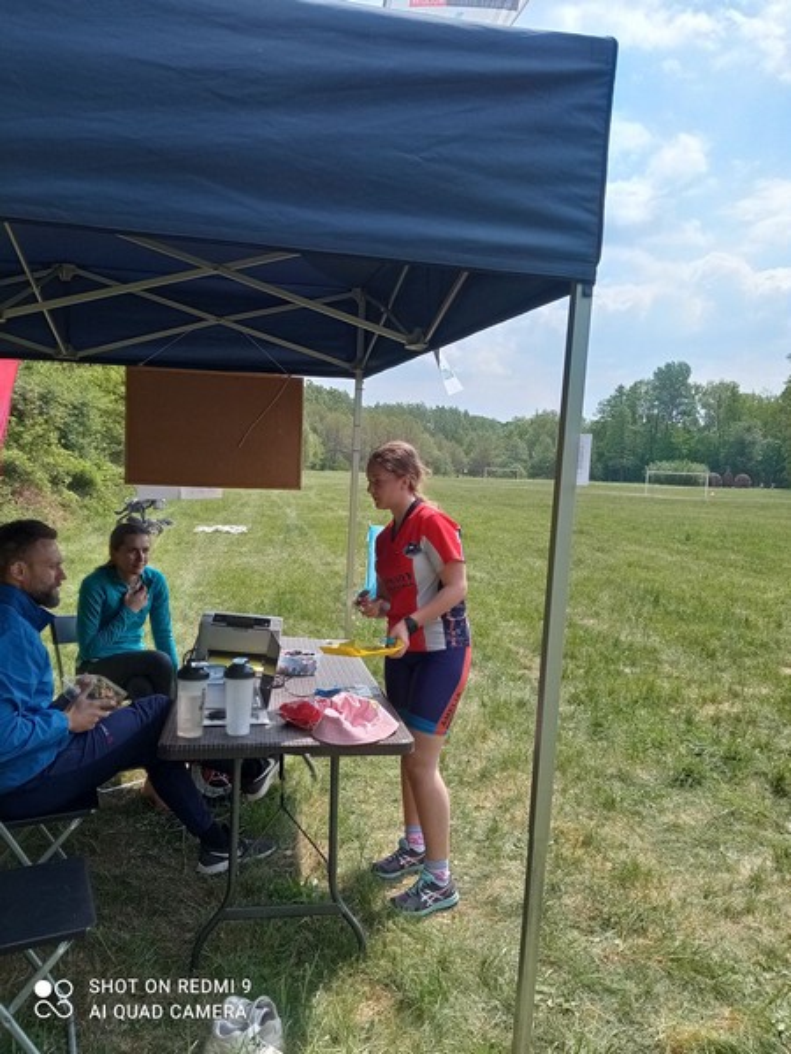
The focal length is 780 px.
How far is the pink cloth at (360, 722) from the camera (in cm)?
219.5
